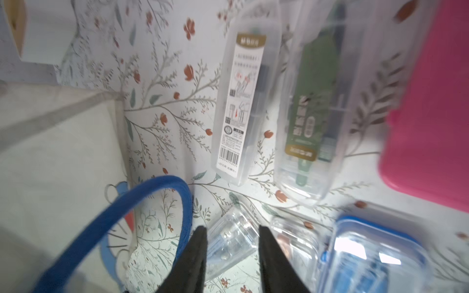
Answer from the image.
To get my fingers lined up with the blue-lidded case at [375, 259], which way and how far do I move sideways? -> My estimate is 9.5cm to the right.
